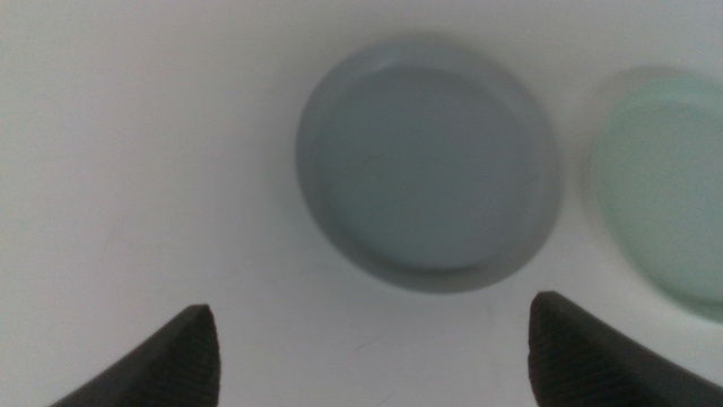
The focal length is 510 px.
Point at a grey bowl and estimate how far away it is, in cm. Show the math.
Location: (429, 164)
Endpoints: (296, 165), (559, 165)
Size in the image = 559 - 296 = 263 px
True size ≈ 18.3 cm
Distance from the camera = focal length * true size / size in the image = 510 * 18.3 / 263 = 35.5 cm
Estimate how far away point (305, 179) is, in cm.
33.4
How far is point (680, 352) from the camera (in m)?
0.339
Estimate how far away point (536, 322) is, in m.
0.114
